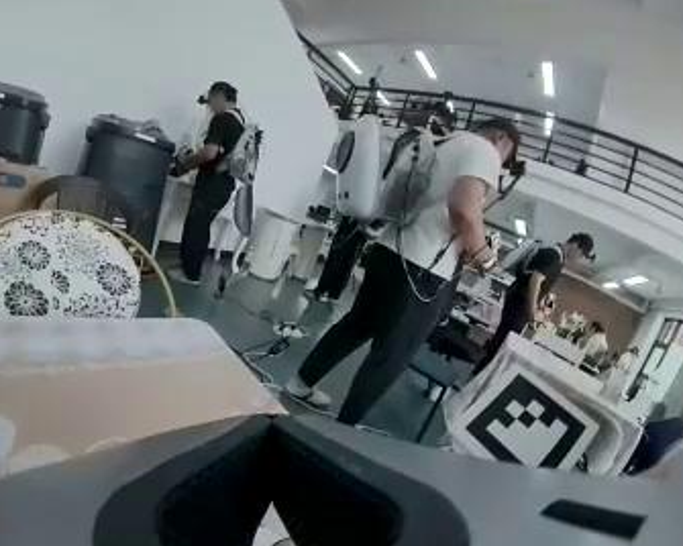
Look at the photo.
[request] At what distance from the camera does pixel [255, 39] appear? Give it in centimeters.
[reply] Roughly 237.1 cm
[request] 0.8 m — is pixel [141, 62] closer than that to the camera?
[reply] No
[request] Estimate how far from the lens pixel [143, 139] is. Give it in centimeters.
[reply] Roughly 143.9 cm
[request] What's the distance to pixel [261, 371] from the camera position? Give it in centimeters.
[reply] Roughly 162.9 cm
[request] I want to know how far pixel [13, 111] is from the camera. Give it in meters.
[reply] Roughly 0.837 m
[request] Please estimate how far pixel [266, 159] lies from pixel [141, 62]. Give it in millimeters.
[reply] Roughly 1594 mm
